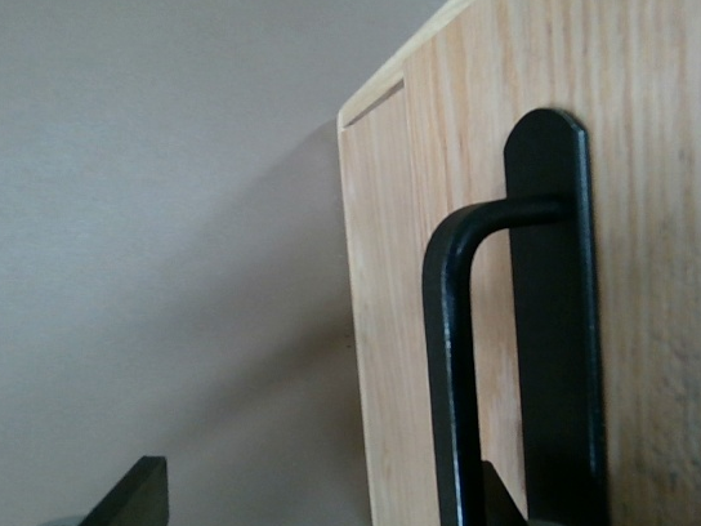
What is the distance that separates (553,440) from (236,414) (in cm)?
26.1

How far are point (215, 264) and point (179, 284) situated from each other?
27 millimetres

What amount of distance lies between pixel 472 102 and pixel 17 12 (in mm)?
291

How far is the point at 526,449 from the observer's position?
0.460 ft

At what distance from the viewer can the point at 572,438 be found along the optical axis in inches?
4.81

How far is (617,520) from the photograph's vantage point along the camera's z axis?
114 mm

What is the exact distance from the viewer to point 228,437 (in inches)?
13.58

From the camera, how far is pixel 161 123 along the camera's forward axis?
0.33m

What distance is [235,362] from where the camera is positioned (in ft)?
1.13

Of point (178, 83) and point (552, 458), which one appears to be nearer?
point (552, 458)

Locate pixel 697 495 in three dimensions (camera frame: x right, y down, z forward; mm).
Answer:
(68, 46, 96)

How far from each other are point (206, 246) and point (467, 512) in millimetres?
266

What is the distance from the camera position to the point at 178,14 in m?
0.33

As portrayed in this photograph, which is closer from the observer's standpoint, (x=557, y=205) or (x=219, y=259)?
(x=557, y=205)

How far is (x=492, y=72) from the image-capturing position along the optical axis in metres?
0.15

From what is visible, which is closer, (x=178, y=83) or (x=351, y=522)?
(x=178, y=83)

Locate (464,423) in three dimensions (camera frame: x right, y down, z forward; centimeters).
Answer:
(2.6, 3.6, 11.1)

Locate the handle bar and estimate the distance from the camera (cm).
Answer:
[447, 352], 11.1 cm
